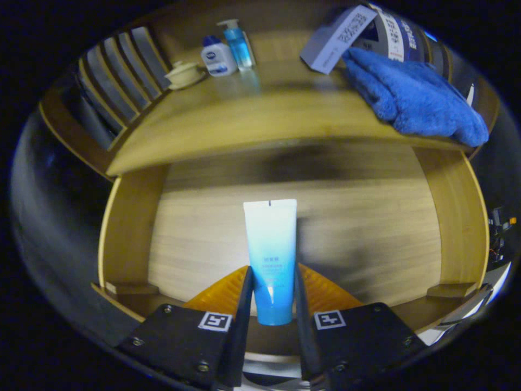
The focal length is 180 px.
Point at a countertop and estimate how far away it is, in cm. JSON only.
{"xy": [249, 117], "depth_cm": 17.8}
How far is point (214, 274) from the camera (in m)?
0.234
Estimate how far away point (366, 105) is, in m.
0.167
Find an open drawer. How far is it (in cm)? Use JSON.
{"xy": [357, 238], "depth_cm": 23.0}
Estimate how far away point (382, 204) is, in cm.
24.4
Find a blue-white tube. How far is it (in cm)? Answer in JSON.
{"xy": [271, 249], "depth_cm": 12.7}
